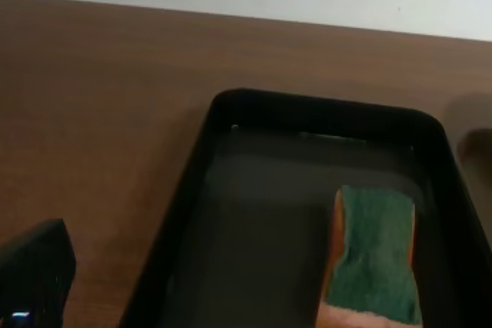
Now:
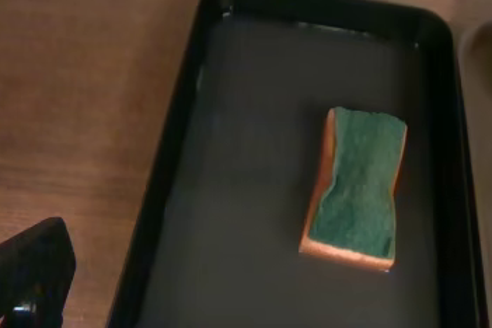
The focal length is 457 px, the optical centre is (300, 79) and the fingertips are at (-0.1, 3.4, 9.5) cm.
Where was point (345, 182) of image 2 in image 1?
[358, 251]
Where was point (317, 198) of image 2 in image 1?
[330, 269]
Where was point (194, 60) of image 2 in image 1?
[202, 157]
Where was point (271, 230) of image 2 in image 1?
[283, 313]
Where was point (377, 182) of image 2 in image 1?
[392, 248]
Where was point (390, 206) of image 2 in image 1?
[408, 273]
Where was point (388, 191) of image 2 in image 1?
[405, 260]
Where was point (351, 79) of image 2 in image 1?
[354, 176]
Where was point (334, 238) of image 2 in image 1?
[352, 300]
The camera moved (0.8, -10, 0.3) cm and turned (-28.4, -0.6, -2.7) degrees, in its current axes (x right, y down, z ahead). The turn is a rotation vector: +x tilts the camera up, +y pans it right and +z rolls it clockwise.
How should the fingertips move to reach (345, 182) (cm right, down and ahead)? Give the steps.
In image 1: (358, 251)
Lens distortion: small
Corrected for the turn = (358, 251) rotated by (28.4, 0.6, 2.7) degrees = (357, 19)
Parallax in y = 19 - 182 = -163 px
Pixels from centre = 19 - 79 = -60 px
Depth = (focal length * move down - pixels from centre * move ahead) / parallax = (457 * (-10) - (-60) * 0.3) / (-163) = (-4570 - (-18)) / (-163) = -4552 / (-163) = 27.9 cm
Right of the camera = (x - centre x) * depth / focal length = (345 - 300) * 27.9 / 457 = 2.7 cm
Down from the camera = (y - centre y) * depth / focal length = (182 - 79) * 27.9 / 457 = 6.3 cm
From the fingertips = (right, down, depth) - fingertips = (2.7, 6.3, 27.9) - (-0.1, 3.4, 9.5) = (2.8, 2.9, 18.4) cm
Is that point where the fingertips would close? no
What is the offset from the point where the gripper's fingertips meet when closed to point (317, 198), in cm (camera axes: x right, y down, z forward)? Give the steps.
In image 1: (330, 269)
Lens distortion: small
Corrected for the turn = (330, 269) rotated by (28.4, 0.6, 2.7) degrees = (329, 34)
Parallax in y = 34 - 198 = -164 px
Pixels from centre = 34 - 79 = -45 px
Depth = (focal length * move down - pixels from centre * move ahead) / parallax = (457 * (-10) - (-45) * 0.3) / (-164) = (-4570 - (-13.5)) / (-164) = -4556.5 / (-164) = 27.8 cm
Right of the camera = (x - centre x) * depth / focal length = (317 - 300) * 27.8 / 457 = 1.0 cm
Down from the camera = (y - centre y) * depth / focal length = (198 - 79) * 27.8 / 457 = 7.2 cm
From the fingertips = (right, down, depth) - fingertips = (1.0, 7.2, 27.8) - (-0.1, 3.4, 9.5) = (1.1, 3.8, 18.3) cm
Is that point where the fingertips would close? no
